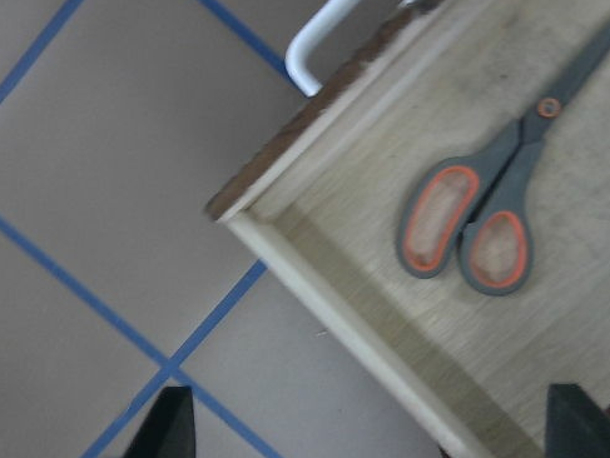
For the spot at pixel x=599, y=20 and the spot at pixel x=202, y=394, which is farther from the camera?
a: the spot at pixel x=599, y=20
b: the spot at pixel x=202, y=394
Answer: b
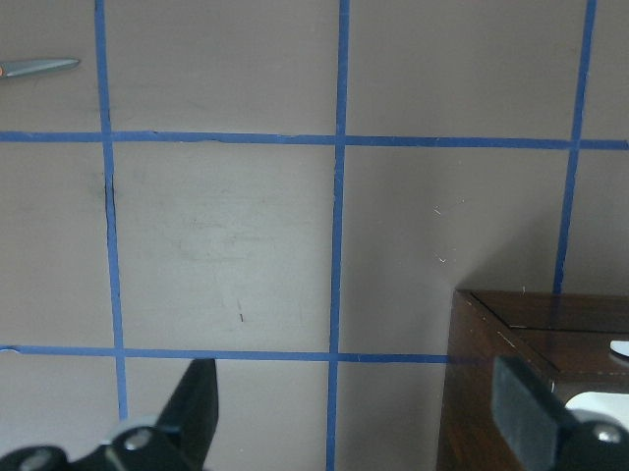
For the spot at pixel x=559, y=247 and the spot at pixel x=551, y=427, which is farther from the camera?
a: the spot at pixel x=551, y=427
b: the spot at pixel x=559, y=247
Answer: b
